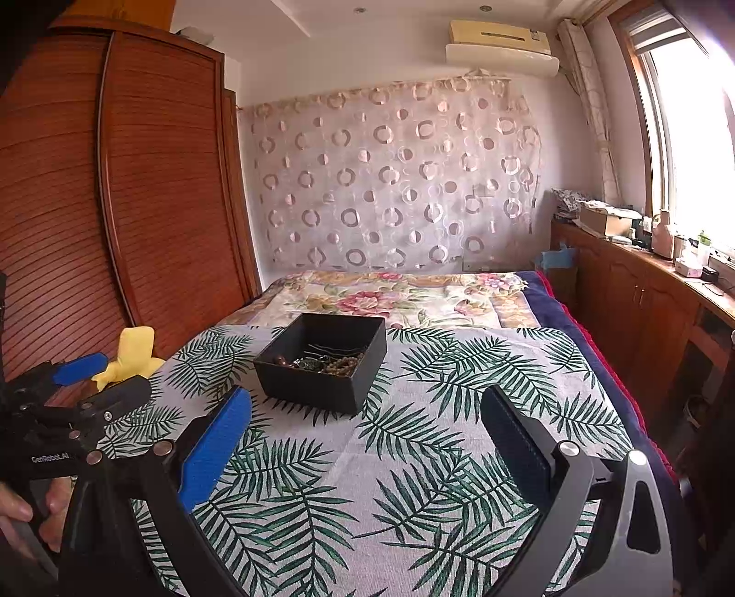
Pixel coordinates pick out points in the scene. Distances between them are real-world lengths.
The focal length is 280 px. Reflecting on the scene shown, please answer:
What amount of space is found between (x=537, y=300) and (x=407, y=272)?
1224 mm

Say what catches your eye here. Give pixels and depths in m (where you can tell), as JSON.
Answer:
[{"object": "floral quilt", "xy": [391, 299], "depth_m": 1.274}, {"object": "wooden cabinet", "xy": [643, 312]}, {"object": "box", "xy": [322, 368]}]

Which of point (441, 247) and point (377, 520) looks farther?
point (441, 247)

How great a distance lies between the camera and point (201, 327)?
1.102 m

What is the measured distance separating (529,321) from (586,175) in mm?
1646

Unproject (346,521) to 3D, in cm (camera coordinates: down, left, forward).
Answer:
(17.1, 1.6, 18.1)

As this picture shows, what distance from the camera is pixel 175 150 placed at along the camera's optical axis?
0.831 metres

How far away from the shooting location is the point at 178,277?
0.965 metres

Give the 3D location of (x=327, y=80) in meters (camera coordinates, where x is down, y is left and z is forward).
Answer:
(-1.797, 0.298, 1.661)

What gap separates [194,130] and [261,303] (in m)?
0.904

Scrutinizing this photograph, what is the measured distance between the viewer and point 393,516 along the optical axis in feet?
0.596

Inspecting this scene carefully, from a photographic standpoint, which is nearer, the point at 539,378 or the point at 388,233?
the point at 539,378

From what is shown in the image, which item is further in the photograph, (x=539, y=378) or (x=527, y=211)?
(x=527, y=211)

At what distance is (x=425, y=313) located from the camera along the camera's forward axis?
1110 millimetres

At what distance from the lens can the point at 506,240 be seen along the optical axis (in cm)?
191.9

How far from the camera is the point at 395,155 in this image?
1.846m

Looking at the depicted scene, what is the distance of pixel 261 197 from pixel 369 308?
160.1 cm

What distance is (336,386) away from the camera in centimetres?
28.1
